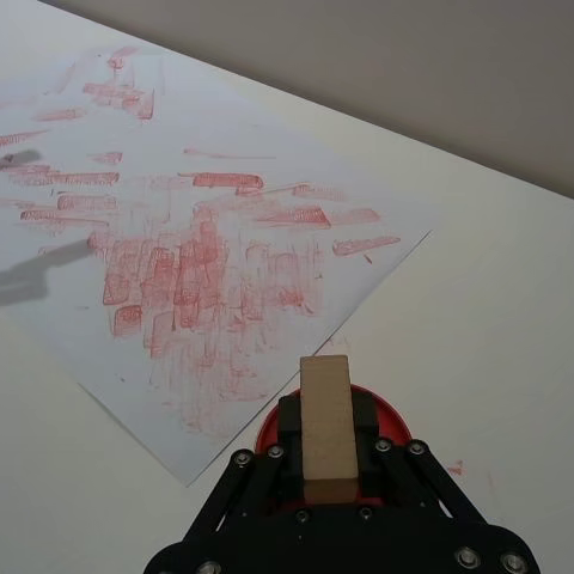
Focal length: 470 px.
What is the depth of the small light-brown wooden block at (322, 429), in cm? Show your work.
True size ≈ 1.6 cm
Endpoints: (301, 430), (353, 428)
Size in the image = √((353 - 301)² + (430 - 428)²) = 52 px
Distance = focal length · true size / size in the image = 470 · 1.6 / 52 = 14.5 cm
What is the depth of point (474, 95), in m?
0.32
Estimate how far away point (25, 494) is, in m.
0.17
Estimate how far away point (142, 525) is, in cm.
17.2
